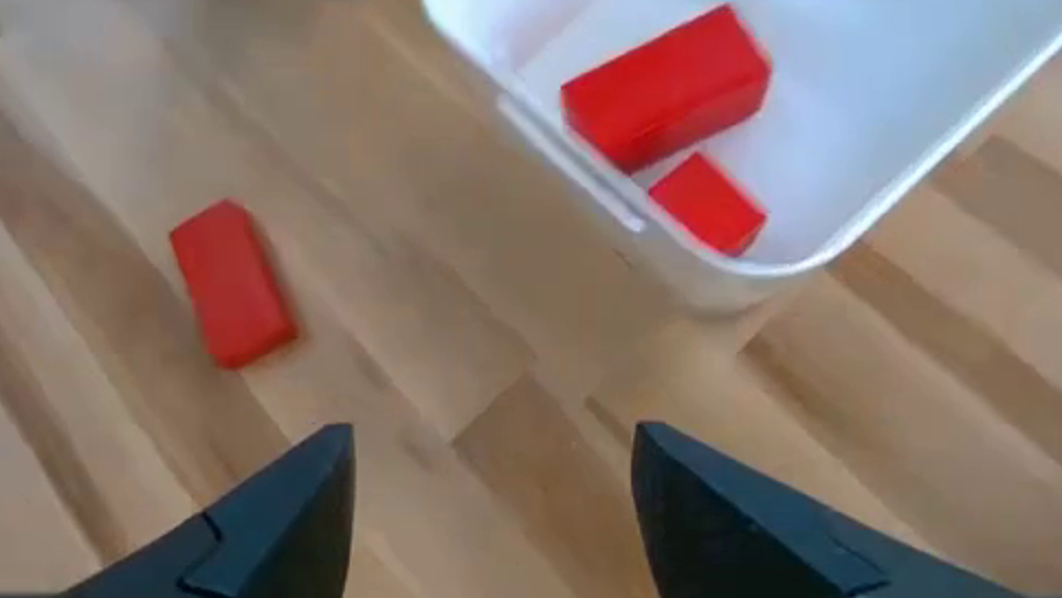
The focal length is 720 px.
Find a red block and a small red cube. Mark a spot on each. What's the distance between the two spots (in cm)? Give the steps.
Red block: at (667, 95), depth ~ 23.4 cm
Small red cube: at (700, 196), depth ~ 22.6 cm
Difference across the image ~ 3.6 cm
Depth difference = 23.4 - 22.6 = 0.8 cm
Distance = sqrt(difference across the image**2 + depth difference**2) = sqrt(3.6**2 + 0.8**2) = 3.7 cm
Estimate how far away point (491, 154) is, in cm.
27.8
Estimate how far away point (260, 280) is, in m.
0.27
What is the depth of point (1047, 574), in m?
0.21
